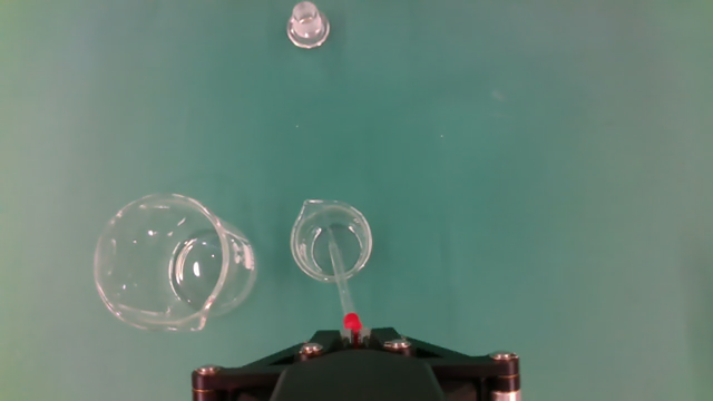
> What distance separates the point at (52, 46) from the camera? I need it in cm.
47.1
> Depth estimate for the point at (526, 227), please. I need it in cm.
43.4
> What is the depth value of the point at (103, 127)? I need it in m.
0.456
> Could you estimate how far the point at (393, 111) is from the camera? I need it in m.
0.454
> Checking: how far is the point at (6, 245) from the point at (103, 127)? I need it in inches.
5.2
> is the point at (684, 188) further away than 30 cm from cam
yes
